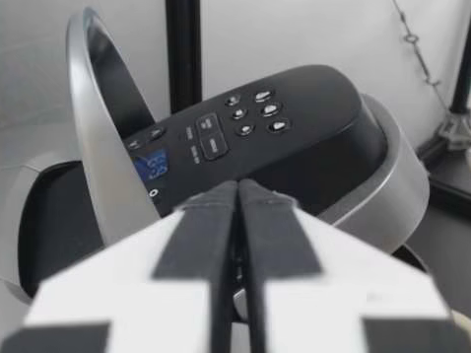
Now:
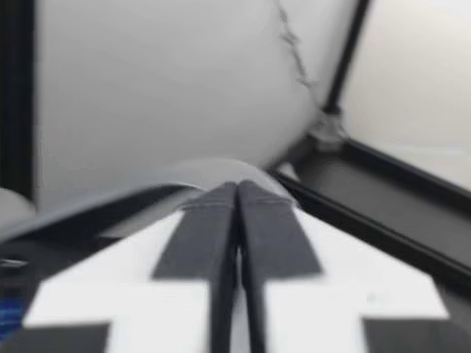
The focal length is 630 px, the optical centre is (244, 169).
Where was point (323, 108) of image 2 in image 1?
[451, 109]
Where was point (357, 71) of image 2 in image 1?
out of view
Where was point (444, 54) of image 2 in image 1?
out of view
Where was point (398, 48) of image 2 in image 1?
out of view
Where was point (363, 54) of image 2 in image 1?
out of view
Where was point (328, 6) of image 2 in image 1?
[446, 8]
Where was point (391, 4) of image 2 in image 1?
out of view
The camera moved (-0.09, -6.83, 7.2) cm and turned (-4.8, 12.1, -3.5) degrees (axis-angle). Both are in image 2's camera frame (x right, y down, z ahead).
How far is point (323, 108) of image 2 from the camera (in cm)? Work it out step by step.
Match in image 1: (451, 109)
Lens distortion: small
Corrected for the turn = (451, 109) rotated by (4.8, -12.1, 3.5) degrees = (317, 67)
Shift in y = 67 - 108 = -41 px
Pixels from centre = 67 - 169 = -102 px
Depth = (focal length × move down - pixels from centre × move ahead) / shift = (630 × (-6.83) - (-102) × 7.2) / (-41) = (-4302.9 - (-734.4)) / (-41) = -3568.5 / (-41) = 87.0 cm
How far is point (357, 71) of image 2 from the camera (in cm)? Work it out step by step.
Match in image 1: out of view, so can't triangulate
Depth ≈ 91.3 cm
